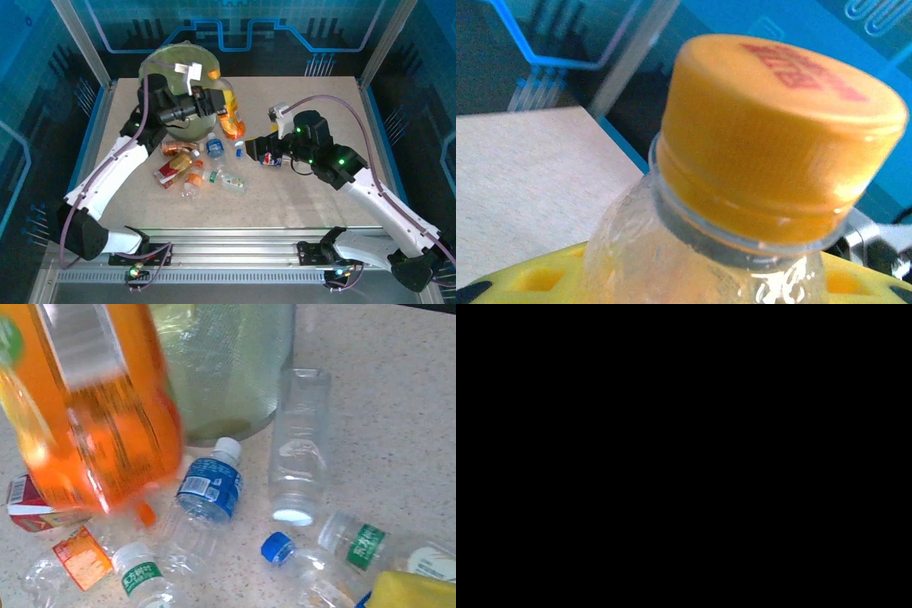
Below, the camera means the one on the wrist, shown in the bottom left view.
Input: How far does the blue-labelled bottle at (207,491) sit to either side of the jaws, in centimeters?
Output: right: 2.8
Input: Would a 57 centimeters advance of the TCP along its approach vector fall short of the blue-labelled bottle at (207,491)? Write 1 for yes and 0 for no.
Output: 0
